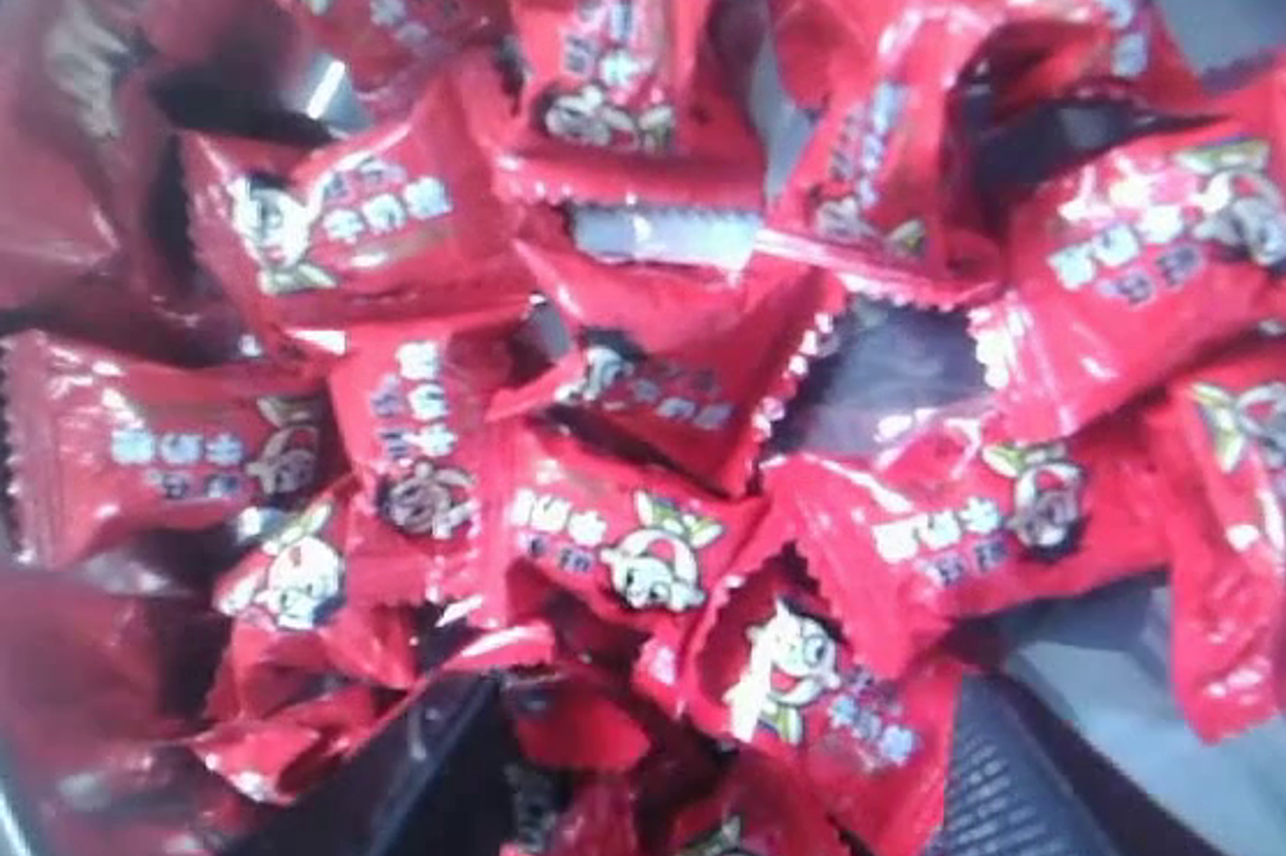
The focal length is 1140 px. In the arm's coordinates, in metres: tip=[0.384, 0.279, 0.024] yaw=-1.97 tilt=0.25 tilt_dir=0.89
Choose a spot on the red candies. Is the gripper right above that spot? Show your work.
Red candies: pixel (669, 556)
Where the gripper would land: (761, 689)
Error right in the image ≈ -0.010 m
Error up in the image ≈ 0.016 m
Image right, in the arm's axes = (cos(yaw), sin(yaw)) = (cos(-1.97), sin(-1.97)) = (-0.389, -0.921)
Image up, in the arm's axes = (-sin(yaw), cos(yaw)) = (0.921, -0.389)
Move = error right × image right + error up × image up = -0.010 × (-0.389, -0.921) + 0.016 × (0.921, -0.389) = (0.019, 0.003) m
Goal = tip + move = (0.384, 0.279) + (0.019, 0.003) = (0.403, 0.282) m
Length of the move = √(0.019² + 0.003²) = 0.019 m
Lined up (within 0.02 m)? 0.019 < 0.02, so yes
